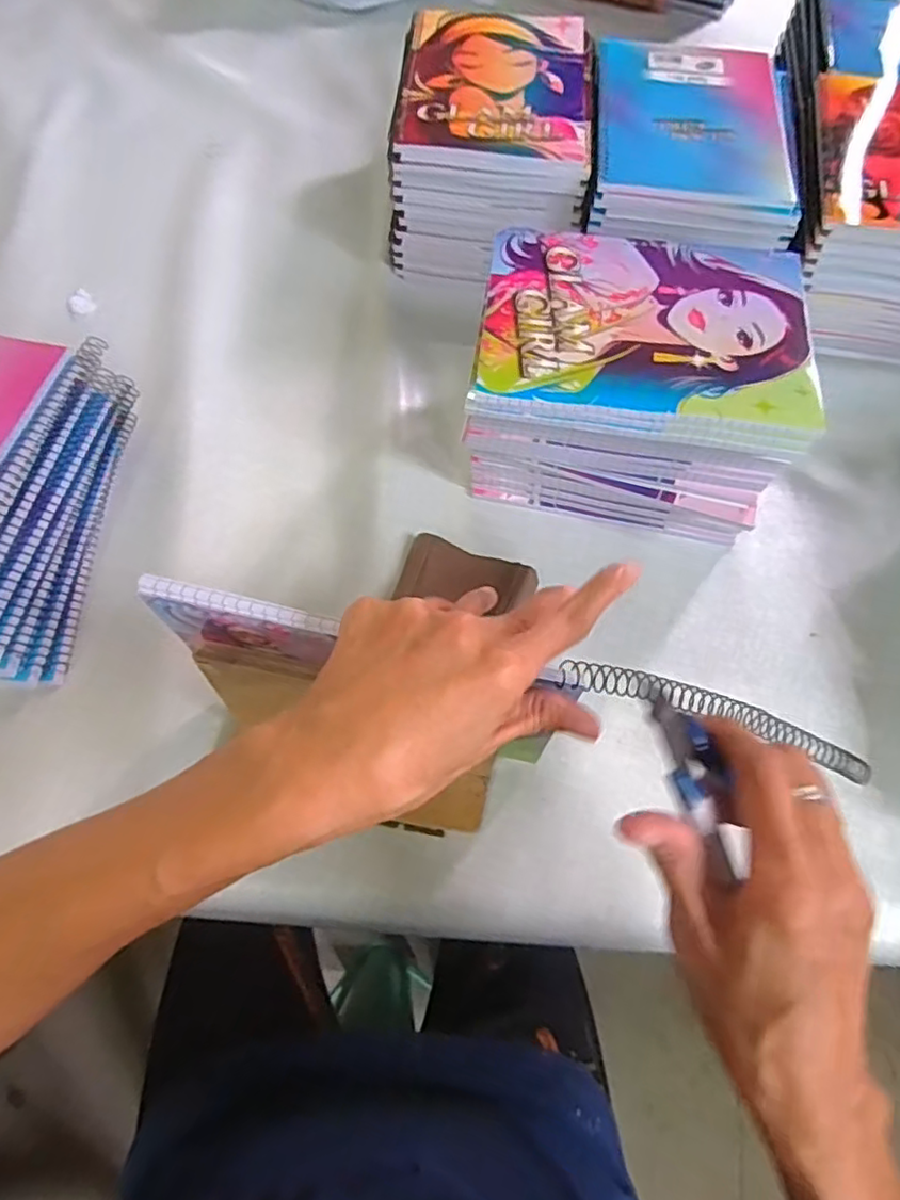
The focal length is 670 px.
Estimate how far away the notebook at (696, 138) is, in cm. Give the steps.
Edge pixels: (596, 130), (786, 132)
Real size ≈ 15.5 cm
Apparent size = sqrt((786 - 596)^2 + (132 - 130)^2) = 190 px
Distance from the camera = focal length * real size / apparent size = 670 * 15.5 / 190 = 54.7 cm
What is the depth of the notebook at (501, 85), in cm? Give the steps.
Edge pixels: (396, 99), (589, 99)
Real size ≈ 15.9 cm
Apparent size = 589 - 396 = 193 px
Distance from the camera = focal length * real size / apparent size = 670 * 15.9 / 193 = 55.2 cm
